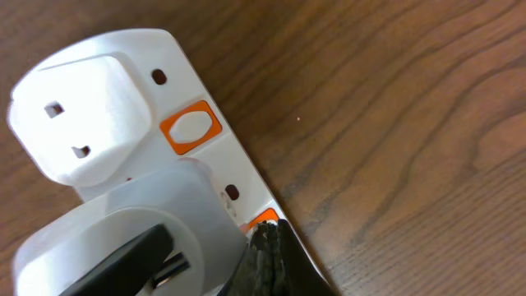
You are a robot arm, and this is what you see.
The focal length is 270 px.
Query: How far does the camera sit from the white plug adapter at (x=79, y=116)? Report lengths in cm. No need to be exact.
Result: about 10 cm
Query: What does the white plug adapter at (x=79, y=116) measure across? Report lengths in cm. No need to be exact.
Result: about 5 cm
